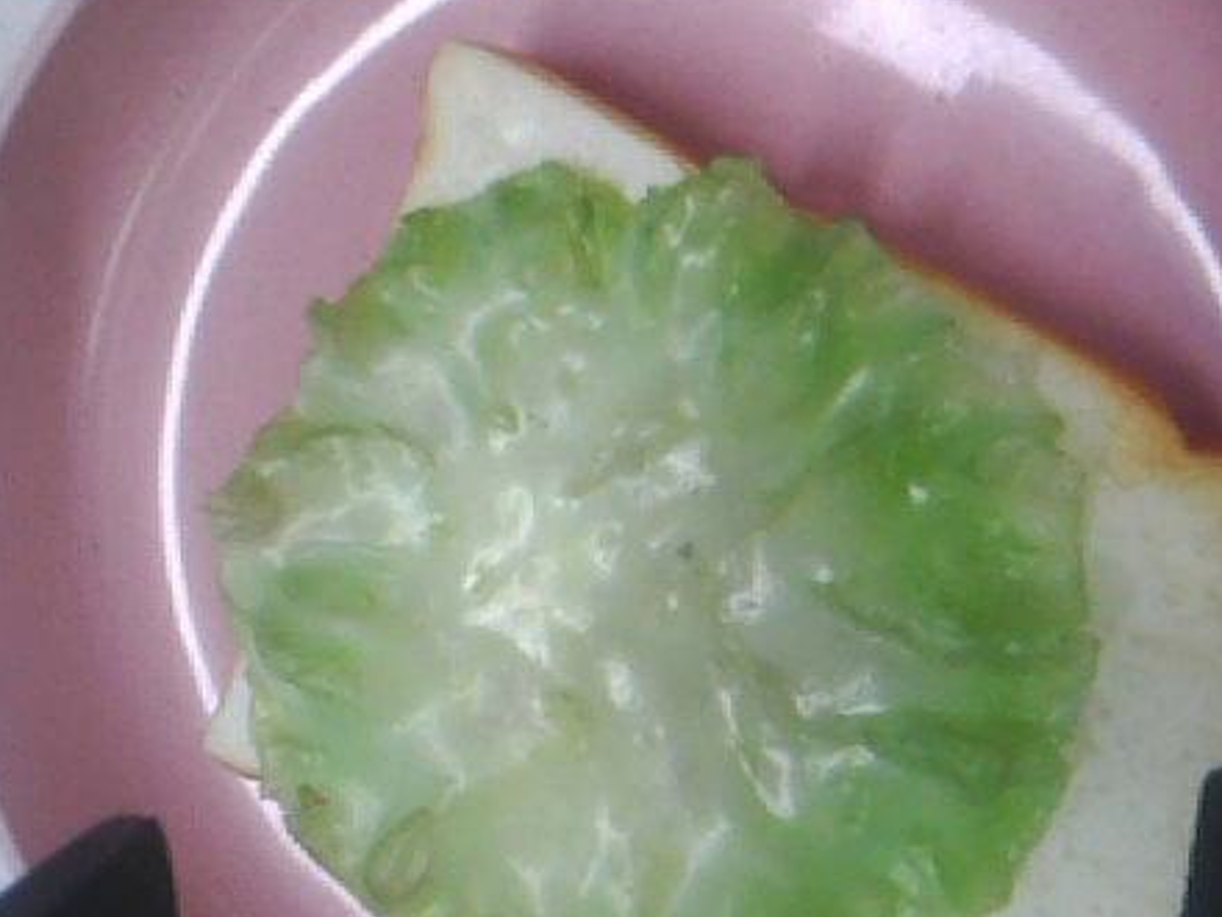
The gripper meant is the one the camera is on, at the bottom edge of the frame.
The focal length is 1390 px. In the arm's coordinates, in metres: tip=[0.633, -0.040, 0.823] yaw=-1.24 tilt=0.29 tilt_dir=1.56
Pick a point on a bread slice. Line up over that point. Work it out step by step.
Bread slice: pixel (1206, 554)
Spot straight below the gripper: (765, 682)
Offset right in the picture ≈ 0.049 m
Offset up in the picture ≈ 0.019 m
Picture right, in the arm's axes = (cos(yaw), sin(yaw)) = (cos(-1.24), sin(-1.24)) = (0.325, -0.946)
Picture up, in the arm's axes = (-sin(yaw), cos(yaw)) = (0.946, 0.325)
Move = offset right × picture right + offset up × picture up = 0.049 × (0.325, -0.946) + 0.019 × (0.946, 0.325) = (0.034, -0.040) m
New position = tip + move = (0.633, -0.040) + (0.034, -0.040) = (0.667, -0.080) m
Length of the move = √(0.034² + (-0.040)²) = 0.052 m
Lined up already (within 0.02 m)? 0.052 ≥ 0.02, so no
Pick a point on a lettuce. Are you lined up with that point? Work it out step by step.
Lettuce: pixel (659, 598)
Spot straight below the gripper: (765, 682)
Offset right in the picture ≈ -0.014 m
Offset up in the picture ≈ 0.009 m
Picture right, in the arm's axes = (cos(yaw), sin(yaw)) = (cos(-1.24), sin(-1.24)) = (0.325, -0.946)
Picture up, in the arm's axes = (-sin(yaw), cos(yaw)) = (0.946, 0.325)
Move = offset right × picture right + offset up × picture up = -0.014 × (0.325, -0.946) + 0.009 × (0.946, 0.325) = (0.004, 0.016) m
New position = tip + move = (0.633, -0.040) + (0.004, 0.016) = (0.637, -0.024) m
Length of the move = √(0.004² + 0.016²) = 0.016 m
Lined up (within 0.02 m)? 0.016 < 0.02, so yes
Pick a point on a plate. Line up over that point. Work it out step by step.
Plate: pixel (1095, 118)
Spot straight below the gripper: (765, 682)
Offset right in the picture ≈ 0.033 m
Offset up in the picture ≈ 0.067 m
Picture right, in the arm's axes = (cos(yaw), sin(yaw)) = (cos(-1.24), sin(-1.24)) = (0.325, -0.946)
Picture up, in the arm's axes = (-sin(yaw), cos(yaw)) = (0.946, 0.325)
Move = offset right × picture right + offset up × picture up = 0.033 × (0.325, -0.946) + 0.067 × (0.946, 0.325) = (0.074, -0.009) m
New position = tip + move = (0.633, -0.040) + (0.074, -0.009) = (0.707, -0.049) m
Length of the move = √(0.074² + (-0.009)²) = 0.075 m
Lined up already (within 0.02 m)? 0.075 ≥ 0.02, so no
